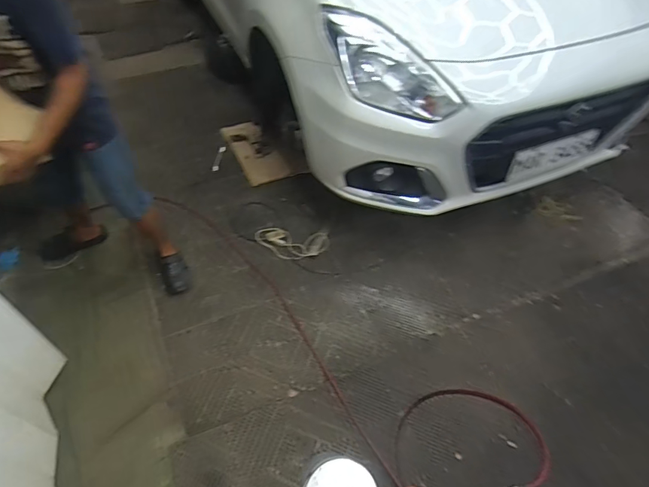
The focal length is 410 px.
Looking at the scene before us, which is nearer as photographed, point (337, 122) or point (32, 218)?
point (337, 122)

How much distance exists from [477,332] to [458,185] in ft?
2.01

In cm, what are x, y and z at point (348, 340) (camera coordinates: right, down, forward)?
(9.5, 39.7, 169.3)

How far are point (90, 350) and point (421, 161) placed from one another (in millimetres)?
1407

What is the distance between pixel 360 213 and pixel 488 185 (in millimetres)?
635

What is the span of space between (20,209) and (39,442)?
1160 mm

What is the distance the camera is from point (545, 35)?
1810 millimetres

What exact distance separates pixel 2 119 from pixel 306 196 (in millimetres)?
1332

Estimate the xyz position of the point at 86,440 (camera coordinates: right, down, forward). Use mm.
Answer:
(-811, 672, 1350)

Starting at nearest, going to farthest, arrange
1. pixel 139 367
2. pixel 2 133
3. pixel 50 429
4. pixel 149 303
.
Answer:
pixel 2 133, pixel 50 429, pixel 139 367, pixel 149 303

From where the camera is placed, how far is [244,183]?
83.03 inches

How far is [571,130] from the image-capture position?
4.917 ft

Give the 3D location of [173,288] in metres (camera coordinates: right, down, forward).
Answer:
(-0.633, 0.187, 1.686)

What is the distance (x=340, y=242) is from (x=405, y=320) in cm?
52.6

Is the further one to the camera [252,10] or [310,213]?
[310,213]

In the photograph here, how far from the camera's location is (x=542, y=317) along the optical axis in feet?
6.36

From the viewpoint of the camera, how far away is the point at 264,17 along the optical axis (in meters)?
1.54

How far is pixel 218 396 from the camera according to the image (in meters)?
1.49

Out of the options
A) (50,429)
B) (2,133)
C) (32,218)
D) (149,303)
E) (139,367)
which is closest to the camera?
(2,133)

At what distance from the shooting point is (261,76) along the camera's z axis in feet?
6.64

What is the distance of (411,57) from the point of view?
139.4cm

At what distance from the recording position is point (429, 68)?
1342mm

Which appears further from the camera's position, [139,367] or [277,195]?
[277,195]
